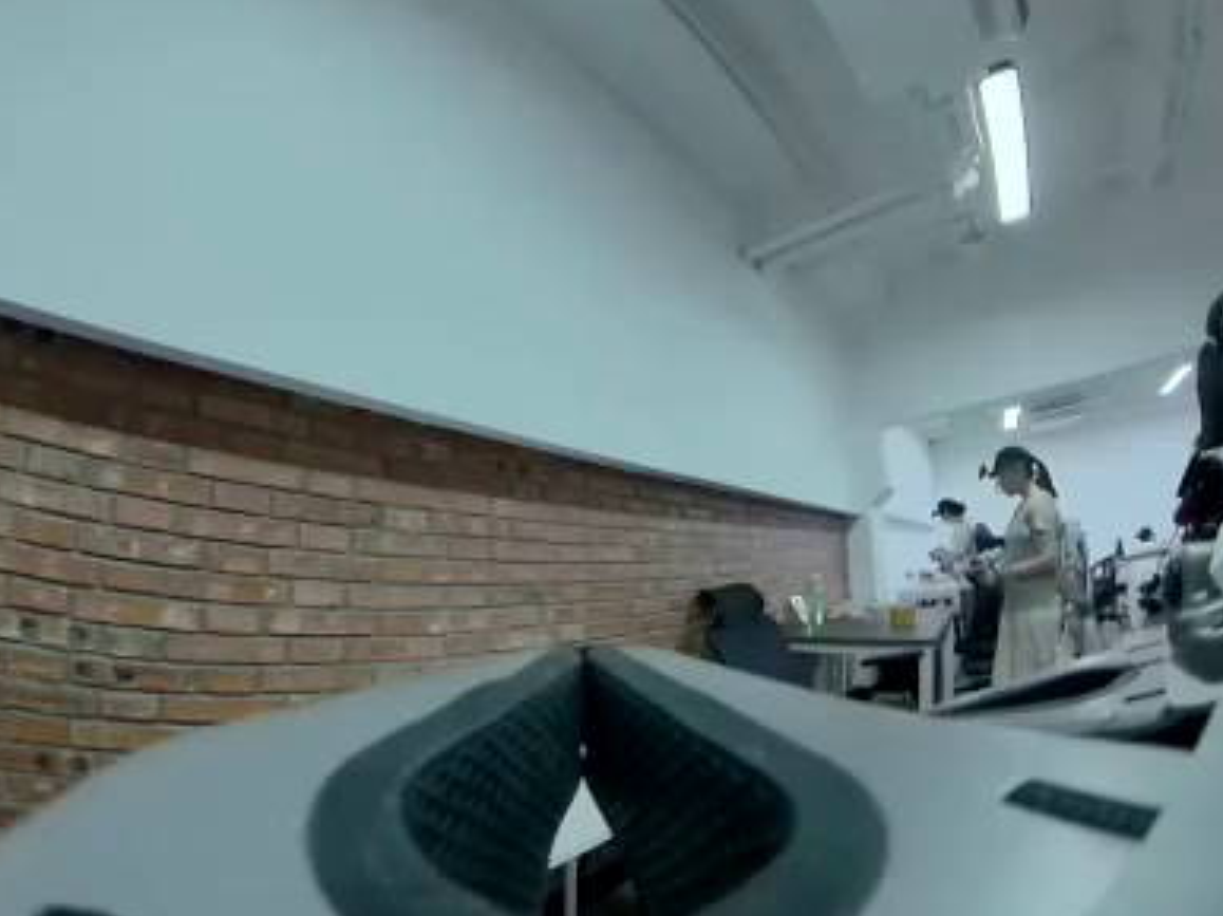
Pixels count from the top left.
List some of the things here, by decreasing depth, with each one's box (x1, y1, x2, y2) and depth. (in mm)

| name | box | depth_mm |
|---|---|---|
| white desk | [789, 615, 954, 713] | 1834 |
| black office chair | [697, 583, 814, 688] | 1647 |

